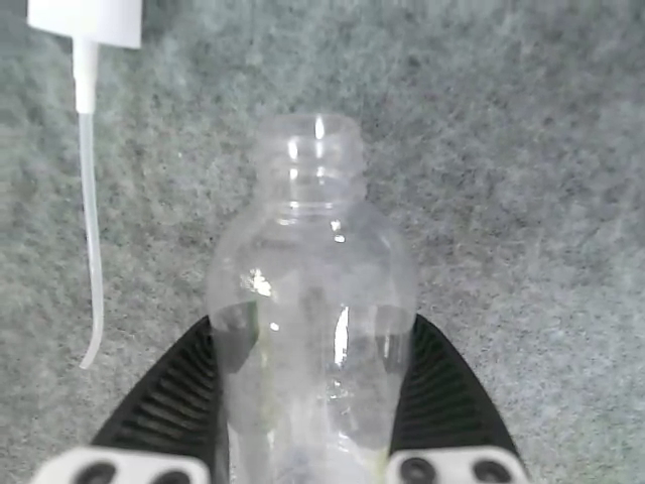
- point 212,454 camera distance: 3.2 inches
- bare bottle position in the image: 312,272
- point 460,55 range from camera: 4.6 inches
